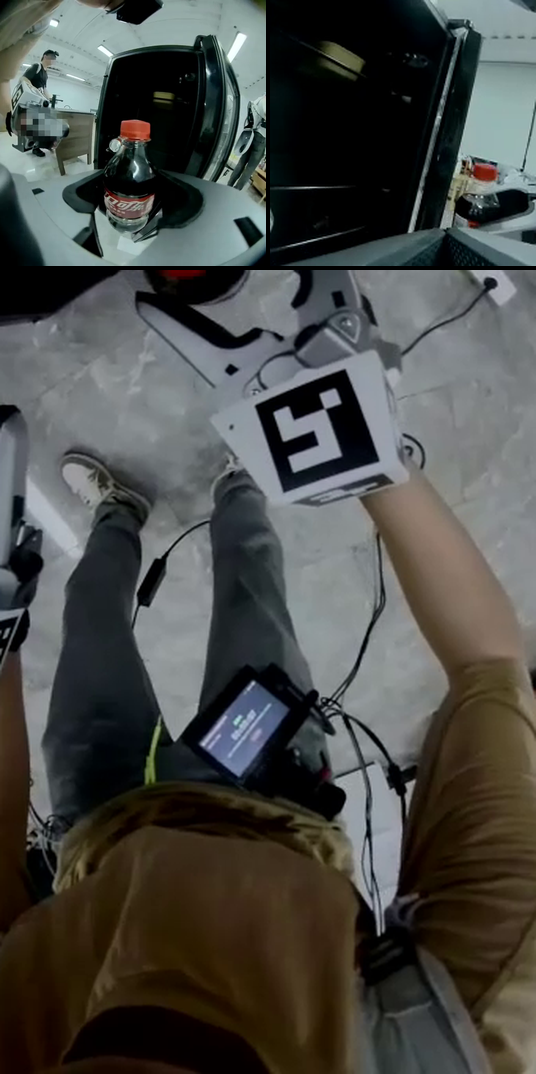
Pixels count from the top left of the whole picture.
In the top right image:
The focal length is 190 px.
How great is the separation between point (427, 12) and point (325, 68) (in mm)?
228

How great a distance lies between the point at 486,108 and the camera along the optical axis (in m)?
3.26

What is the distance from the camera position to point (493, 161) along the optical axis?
3.06m

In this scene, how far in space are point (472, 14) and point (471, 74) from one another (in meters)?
3.02

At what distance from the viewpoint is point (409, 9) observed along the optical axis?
0.32m

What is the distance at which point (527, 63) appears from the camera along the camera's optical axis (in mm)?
2783

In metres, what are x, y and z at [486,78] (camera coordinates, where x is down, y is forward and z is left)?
(-1.039, 3.309, -1.545)

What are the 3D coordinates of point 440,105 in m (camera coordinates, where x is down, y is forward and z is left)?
(-0.057, 0.386, -0.076)

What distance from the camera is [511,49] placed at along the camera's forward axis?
2895 millimetres

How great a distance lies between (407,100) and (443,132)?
0.343 feet

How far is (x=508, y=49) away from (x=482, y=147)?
1.87 m

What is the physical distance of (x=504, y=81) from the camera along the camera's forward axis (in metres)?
3.10

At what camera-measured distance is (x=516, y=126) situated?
2910 millimetres

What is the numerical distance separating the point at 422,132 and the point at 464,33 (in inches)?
9.47

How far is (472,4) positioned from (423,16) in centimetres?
285.2

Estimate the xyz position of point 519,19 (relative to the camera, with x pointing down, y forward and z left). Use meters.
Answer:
(-1.759, 2.313, -1.704)

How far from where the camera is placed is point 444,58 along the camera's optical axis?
0.39 metres

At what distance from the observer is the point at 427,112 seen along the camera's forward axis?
0.38 m
